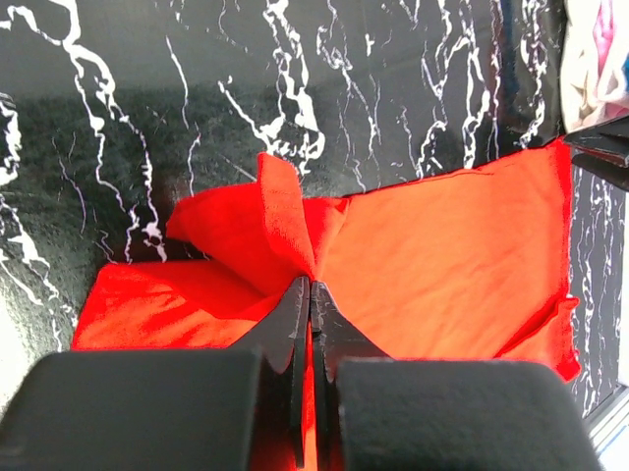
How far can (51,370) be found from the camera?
33mm

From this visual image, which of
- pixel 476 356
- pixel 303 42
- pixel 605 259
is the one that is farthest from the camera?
pixel 605 259

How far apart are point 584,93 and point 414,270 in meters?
0.326

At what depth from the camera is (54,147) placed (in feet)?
0.688

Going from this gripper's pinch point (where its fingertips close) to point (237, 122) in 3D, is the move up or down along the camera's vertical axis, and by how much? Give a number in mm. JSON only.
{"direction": "up", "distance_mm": 99}

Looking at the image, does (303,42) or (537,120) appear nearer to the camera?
(303,42)

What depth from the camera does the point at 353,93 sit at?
1.013ft

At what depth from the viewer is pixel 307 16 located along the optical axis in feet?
0.917

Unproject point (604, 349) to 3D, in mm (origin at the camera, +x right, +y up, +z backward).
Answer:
(487, -187, -638)

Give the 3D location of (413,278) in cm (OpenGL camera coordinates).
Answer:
(9.4, -3.8, -36.9)

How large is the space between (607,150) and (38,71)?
0.510m

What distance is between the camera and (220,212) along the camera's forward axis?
21.8 centimetres

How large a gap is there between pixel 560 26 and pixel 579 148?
15.2 cm

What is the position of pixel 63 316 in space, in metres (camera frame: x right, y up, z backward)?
(-0.148, -0.045, -0.222)

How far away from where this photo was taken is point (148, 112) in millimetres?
232

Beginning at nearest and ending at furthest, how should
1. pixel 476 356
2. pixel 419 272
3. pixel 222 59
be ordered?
1. pixel 222 59
2. pixel 419 272
3. pixel 476 356

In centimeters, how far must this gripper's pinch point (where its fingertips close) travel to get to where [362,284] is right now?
19.3

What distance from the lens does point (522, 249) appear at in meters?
0.463

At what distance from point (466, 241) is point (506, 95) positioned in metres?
0.167

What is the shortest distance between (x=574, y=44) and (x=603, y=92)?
0.067 meters

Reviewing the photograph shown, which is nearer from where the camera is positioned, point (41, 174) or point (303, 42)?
point (41, 174)

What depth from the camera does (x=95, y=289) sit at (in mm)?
227

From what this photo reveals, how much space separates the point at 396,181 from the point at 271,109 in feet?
0.434

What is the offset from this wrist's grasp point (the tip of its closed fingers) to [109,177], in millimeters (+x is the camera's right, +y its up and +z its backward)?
(-121, 56, -76)

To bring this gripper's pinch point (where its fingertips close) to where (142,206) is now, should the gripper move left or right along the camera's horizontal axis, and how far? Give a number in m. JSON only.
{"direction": "left", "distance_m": 0.106}

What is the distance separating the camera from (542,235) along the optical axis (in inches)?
18.97

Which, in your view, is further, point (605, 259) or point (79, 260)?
point (605, 259)
